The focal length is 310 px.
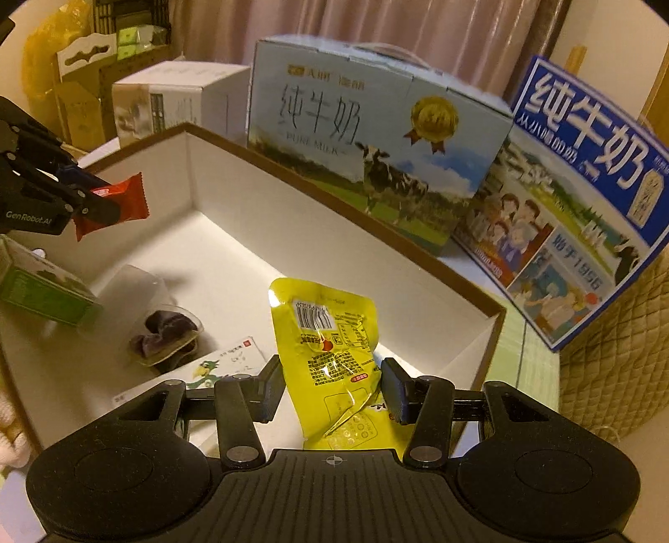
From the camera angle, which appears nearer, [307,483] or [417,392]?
[307,483]

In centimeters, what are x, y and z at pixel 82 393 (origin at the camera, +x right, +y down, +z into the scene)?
(-20.8, 8.6, 18.5)

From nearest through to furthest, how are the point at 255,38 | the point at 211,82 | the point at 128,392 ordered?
the point at 128,392
the point at 211,82
the point at 255,38

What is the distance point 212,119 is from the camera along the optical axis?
358mm

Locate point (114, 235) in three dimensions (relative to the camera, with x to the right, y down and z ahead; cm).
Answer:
(-23.2, -5.7, 26.8)

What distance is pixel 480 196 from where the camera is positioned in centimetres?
34.7

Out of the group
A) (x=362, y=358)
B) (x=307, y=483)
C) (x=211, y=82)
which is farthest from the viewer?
(x=211, y=82)

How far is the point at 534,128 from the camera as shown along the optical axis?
0.825 ft

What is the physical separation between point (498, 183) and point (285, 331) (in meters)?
0.32

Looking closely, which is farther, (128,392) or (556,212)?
(556,212)

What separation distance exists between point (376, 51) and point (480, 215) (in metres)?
0.23

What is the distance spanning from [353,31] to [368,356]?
130.0 cm

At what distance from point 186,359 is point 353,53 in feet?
1.06

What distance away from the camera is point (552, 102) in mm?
220

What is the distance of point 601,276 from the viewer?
9.50 inches

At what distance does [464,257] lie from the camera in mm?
393

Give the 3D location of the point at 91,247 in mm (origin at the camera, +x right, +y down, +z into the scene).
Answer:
(-248, -43, 248)

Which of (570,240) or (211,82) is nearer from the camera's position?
(570,240)

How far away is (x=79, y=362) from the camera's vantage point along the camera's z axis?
0.646ft

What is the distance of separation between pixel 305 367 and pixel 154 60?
4.301 feet

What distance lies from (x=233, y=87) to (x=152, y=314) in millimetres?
341

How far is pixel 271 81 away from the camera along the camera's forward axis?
276 mm

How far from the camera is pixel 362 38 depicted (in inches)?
36.51
